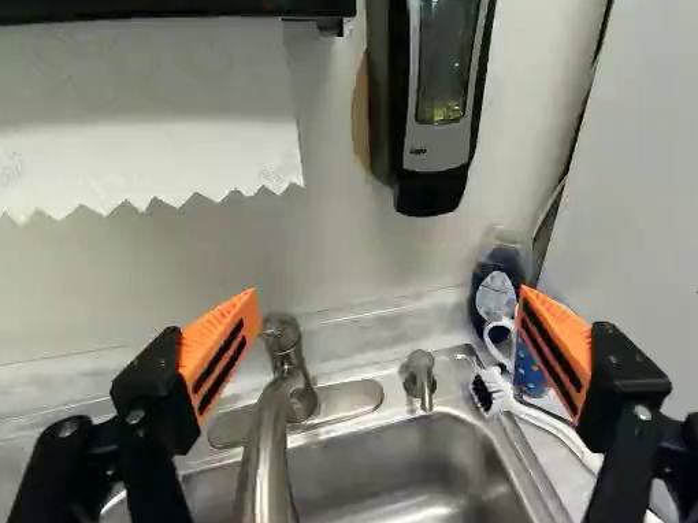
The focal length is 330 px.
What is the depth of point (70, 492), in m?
0.085
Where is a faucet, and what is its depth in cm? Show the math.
Location: (419, 381)
Opposite edges: (415, 351), (421, 410)
Size in the image = √((421 − 415)² + (410 − 351)²) = 59 px
Physical size ≈ 8.9 cm
Depth = focal length × physical size / size in the image = 330 × 8.9 / 59 = 49.8 cm
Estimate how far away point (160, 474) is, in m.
0.087
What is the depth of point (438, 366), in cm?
57.2
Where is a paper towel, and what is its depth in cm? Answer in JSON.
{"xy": [93, 114], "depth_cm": 19.3}
